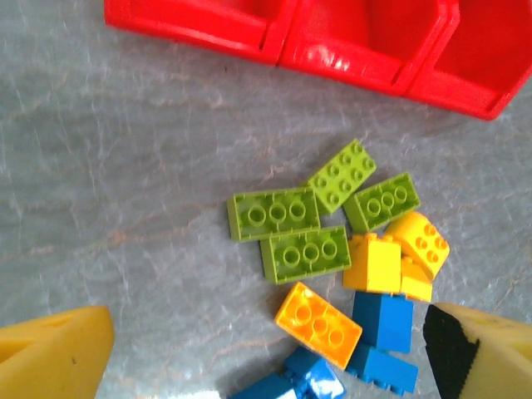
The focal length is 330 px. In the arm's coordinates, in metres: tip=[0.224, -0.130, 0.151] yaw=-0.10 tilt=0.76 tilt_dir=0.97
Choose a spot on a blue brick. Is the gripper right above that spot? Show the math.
Blue brick: pixel (307, 378)
Spot straight below the gripper: (182, 290)
Gap right in the picture ≈ 0.077 m
Gap up in the picture ≈ -0.057 m
Picture right, in the arm's axes = (cos(yaw), sin(yaw)) = (cos(-0.10), sin(-0.10)) = (0.995, -0.100)
Picture up, in the arm's axes = (-sin(yaw), cos(yaw)) = (0.100, 0.995)
Move = gap right × picture right + gap up × picture up = 0.077 × (0.995, -0.100) + (-0.057) × (0.100, 0.995) = (0.071, -0.064) m
New position = tip + move = (0.224, -0.130) + (0.071, -0.064) = (0.295, -0.194) m
Length of the move = √(0.071² + (-0.064)²) = 0.096 m
Lined up (within 0.02 m)? 0.096 ≥ 0.02, so no
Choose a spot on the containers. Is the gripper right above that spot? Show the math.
Containers: pixel (349, 58)
Spot straight below the gripper: (182, 290)
Gap right in the picture ≈ 0.114 m
Gap up in the picture ≈ 0.174 m
Picture right, in the arm's axes = (cos(yaw), sin(yaw)) = (cos(-0.10), sin(-0.10)) = (0.995, -0.100)
Picture up, in the arm's axes = (-sin(yaw), cos(yaw)) = (0.100, 0.995)
Move = gap right × picture right + gap up × picture up = 0.114 × (0.995, -0.100) + 0.174 × (0.100, 0.995) = (0.131, 0.162) m
New position = tip + move = (0.224, -0.130) + (0.131, 0.162) = (0.355, 0.032) m
Length of the move = √(0.131² + 0.162²) = 0.208 m
Lined up (within 0.02 m)? 0.208 ≥ 0.02, so no
